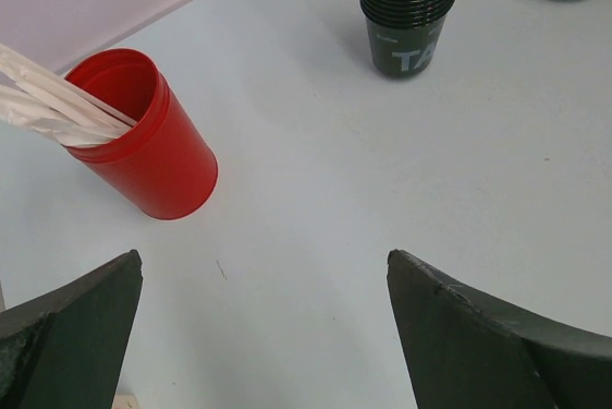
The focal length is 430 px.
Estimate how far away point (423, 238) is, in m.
0.409
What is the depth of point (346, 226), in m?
0.431
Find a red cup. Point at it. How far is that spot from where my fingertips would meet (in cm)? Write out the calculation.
Where the fingertips would meet: at (262, 262), depth ≈ 14.9 cm
Red cup: at (160, 164), depth ≈ 38.6 cm
Ahead = object depth - fingertip depth = 38.6 - 14.9 = 23.7 cm
Right of the fingertips ≈ -9.5 cm
Down from the fingertips ≈ -6.1 cm
Total distance = √(ahead² + right² + down²) = √(23.7² + (-9.5)² + (-6.1)²) = 26.3 cm
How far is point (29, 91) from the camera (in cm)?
34.1
